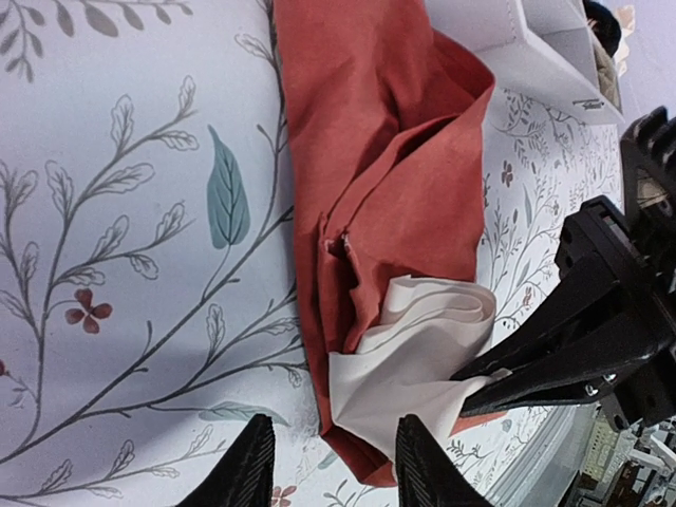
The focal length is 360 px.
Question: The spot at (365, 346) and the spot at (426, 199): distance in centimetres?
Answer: 5.9

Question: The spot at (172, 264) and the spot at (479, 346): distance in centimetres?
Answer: 12.1

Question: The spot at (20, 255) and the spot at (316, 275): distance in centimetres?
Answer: 8.6

